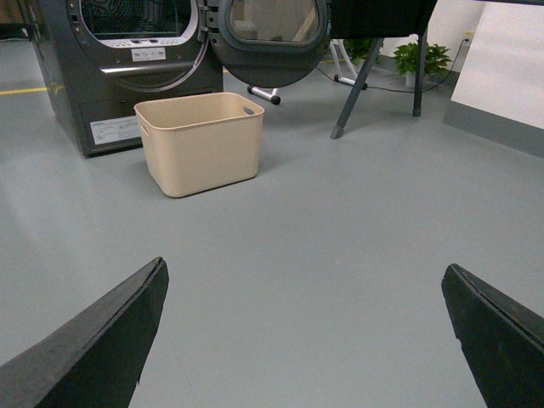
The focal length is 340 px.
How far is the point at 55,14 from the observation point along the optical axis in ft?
3.341

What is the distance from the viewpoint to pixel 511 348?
0.247ft

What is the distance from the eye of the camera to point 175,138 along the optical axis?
0.986 meters

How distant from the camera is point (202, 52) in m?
1.287

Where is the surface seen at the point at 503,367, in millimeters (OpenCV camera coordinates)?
(54, 37, 78)

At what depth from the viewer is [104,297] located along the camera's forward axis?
0.080 m

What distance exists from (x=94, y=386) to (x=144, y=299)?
0.021m

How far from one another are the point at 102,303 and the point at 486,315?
91 millimetres

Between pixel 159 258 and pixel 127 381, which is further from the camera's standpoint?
pixel 159 258

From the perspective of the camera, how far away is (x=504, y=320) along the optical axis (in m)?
0.076

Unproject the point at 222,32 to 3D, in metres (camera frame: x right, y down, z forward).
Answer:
(-0.180, -0.640, 1.224)

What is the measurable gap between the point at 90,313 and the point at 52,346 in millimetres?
10

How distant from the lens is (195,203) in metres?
1.084

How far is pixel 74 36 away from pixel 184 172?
555 millimetres

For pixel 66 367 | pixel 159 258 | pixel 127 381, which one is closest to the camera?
pixel 66 367

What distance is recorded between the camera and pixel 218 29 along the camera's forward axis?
122.7cm

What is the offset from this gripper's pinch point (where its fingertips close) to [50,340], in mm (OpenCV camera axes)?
(-54, 8, -35)

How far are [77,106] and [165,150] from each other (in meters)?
0.412

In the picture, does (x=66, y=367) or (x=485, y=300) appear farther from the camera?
(x=485, y=300)

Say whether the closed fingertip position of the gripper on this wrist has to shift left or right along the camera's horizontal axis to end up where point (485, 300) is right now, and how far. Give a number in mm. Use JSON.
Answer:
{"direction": "right", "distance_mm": 42}

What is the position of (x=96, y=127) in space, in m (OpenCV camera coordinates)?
(-0.626, -0.293, 1.203)

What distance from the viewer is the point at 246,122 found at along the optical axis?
1.077 meters

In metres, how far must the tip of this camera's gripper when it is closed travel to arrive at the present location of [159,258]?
0.045

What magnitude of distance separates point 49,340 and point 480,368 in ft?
0.322

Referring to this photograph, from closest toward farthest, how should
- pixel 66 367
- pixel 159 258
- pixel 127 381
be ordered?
1. pixel 66 367
2. pixel 127 381
3. pixel 159 258
